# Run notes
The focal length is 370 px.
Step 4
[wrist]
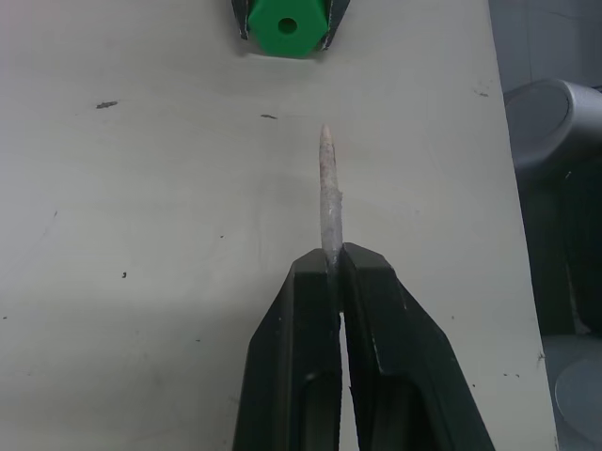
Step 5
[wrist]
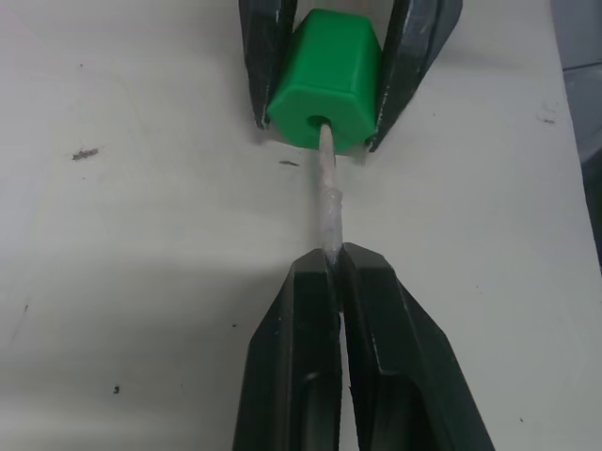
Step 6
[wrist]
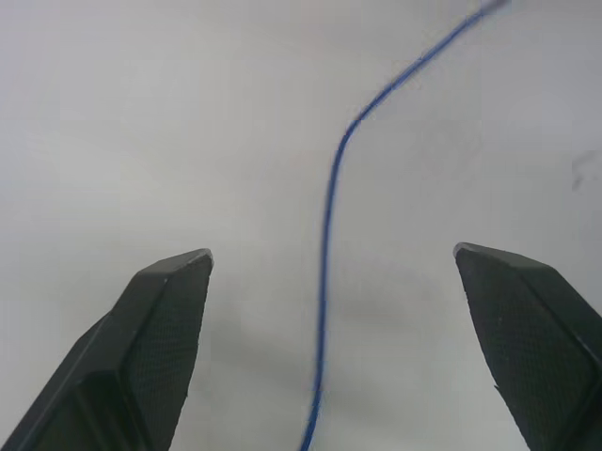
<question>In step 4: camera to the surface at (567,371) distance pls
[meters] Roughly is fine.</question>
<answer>0.26 m</answer>
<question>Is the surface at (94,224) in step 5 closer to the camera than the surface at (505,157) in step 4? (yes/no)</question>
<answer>Yes</answer>
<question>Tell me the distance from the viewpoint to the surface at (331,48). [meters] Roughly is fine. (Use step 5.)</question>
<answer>0.10 m</answer>
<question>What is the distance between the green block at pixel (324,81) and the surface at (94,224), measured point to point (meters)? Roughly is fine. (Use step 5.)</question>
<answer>0.07 m</answer>
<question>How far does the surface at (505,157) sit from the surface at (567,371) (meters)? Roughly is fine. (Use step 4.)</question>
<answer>0.20 m</answer>
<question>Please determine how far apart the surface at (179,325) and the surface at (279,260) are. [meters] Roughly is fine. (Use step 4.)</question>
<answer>0.04 m</answer>
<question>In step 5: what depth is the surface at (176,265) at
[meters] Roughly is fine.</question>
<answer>0.10 m</answer>
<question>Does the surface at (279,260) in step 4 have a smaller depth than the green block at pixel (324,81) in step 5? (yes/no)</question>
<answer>No</answer>
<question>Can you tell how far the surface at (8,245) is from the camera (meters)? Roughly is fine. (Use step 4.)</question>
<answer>0.12 m</answer>
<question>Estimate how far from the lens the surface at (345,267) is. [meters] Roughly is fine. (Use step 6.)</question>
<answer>0.13 m</answer>
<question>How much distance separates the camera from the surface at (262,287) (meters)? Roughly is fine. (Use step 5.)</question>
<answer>0.10 m</answer>
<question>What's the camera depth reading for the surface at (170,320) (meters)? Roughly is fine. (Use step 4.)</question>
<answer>0.11 m</answer>
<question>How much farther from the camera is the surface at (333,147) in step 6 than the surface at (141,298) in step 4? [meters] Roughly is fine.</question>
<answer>0.04 m</answer>
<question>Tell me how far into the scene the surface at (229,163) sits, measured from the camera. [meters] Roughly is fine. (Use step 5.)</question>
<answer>0.11 m</answer>
